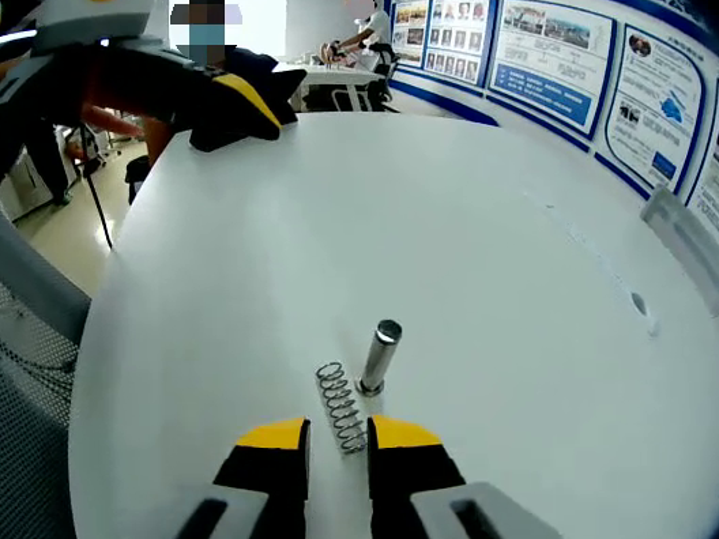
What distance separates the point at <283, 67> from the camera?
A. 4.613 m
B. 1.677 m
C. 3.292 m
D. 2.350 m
D.
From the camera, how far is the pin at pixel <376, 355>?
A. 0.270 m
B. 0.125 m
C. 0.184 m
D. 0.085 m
B.
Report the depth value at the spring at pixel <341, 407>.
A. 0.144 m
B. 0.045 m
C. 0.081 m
A.
